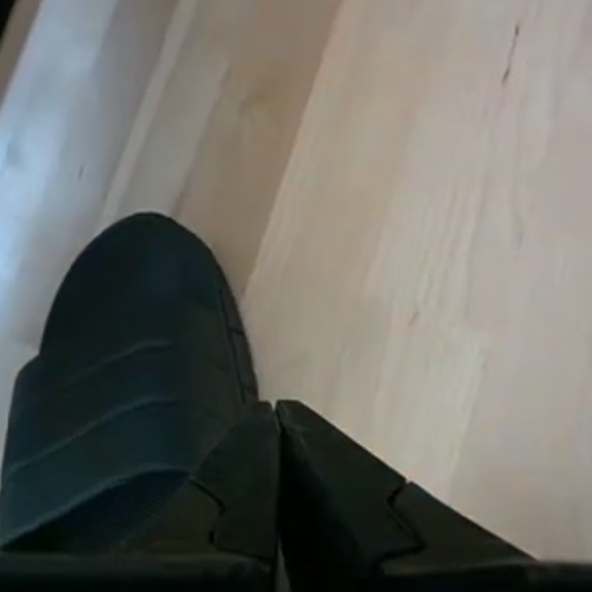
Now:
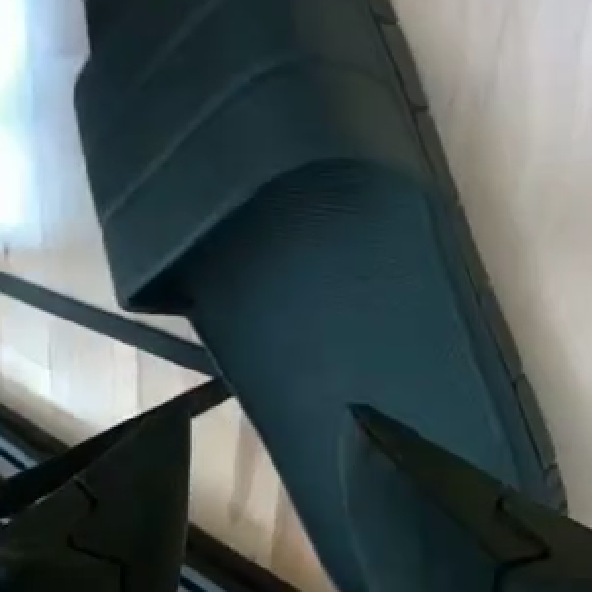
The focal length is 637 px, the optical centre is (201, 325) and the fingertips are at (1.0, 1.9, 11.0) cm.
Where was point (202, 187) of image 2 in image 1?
[84, 470]
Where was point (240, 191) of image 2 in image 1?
[111, 479]
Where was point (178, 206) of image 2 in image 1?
[64, 480]
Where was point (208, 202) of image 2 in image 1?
[86, 482]
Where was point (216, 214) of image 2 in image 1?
[88, 493]
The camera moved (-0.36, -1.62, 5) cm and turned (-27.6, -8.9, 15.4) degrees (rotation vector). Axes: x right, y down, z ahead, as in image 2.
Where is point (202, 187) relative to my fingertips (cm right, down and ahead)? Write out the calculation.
Match in image 1: (84, 470)
Lens distortion: small, but the parallax is too slight for a reliable depth
Depth ≈ 14.0 cm
Right of the camera = (x - centre x) × depth / focal length = (202 - 201) × 14.0 / 637 = 0.0 cm
Down from the camera = (y - centre y) × depth / focal length = (187 - 325) × 14.0 / 637 = -3.0 cm
Offset = (right, down, depth) - fingertips = (0.0, -3.0, 14.0) - (1.0, 1.9, 11.0) = (-1.0, -4.9, 3.0) cm
Between the fingers? no
